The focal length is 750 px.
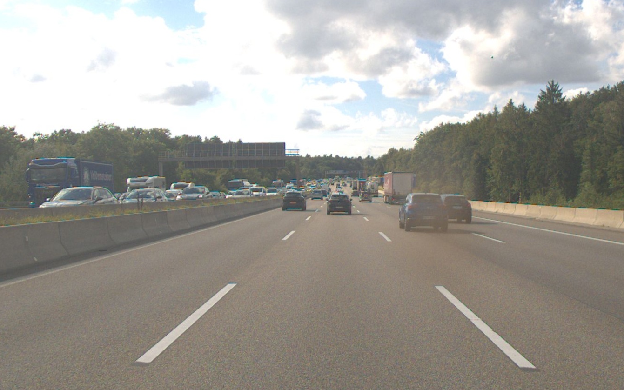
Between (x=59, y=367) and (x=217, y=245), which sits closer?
(x=59, y=367)

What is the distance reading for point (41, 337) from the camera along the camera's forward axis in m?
8.13

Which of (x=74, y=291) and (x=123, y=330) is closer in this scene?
(x=123, y=330)

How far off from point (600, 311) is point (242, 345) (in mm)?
5010

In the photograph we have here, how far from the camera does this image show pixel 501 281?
13.3 m

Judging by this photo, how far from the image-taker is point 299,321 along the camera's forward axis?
905 cm

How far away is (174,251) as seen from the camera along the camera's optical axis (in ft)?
64.4

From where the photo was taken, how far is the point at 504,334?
822 centimetres

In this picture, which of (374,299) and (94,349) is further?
(374,299)

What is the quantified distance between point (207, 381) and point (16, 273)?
9255mm

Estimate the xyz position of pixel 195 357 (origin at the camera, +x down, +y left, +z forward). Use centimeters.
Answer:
(145, 109, 711)

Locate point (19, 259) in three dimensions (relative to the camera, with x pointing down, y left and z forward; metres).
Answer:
(1.18, 5.59, 14.70)

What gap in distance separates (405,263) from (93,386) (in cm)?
1124

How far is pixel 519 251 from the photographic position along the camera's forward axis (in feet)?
66.6

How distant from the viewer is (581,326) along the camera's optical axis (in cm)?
875

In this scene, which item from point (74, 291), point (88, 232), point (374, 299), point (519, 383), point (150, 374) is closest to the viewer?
point (519, 383)

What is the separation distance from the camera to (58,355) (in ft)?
23.7

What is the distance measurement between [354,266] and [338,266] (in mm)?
350

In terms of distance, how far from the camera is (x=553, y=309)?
395 inches

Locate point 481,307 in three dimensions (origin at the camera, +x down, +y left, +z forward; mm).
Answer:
(1455, -2305, 10085)

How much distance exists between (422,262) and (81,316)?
9.05 meters

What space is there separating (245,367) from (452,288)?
6.15 m

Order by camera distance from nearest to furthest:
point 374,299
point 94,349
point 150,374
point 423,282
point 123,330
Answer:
point 150,374 < point 94,349 < point 123,330 < point 374,299 < point 423,282
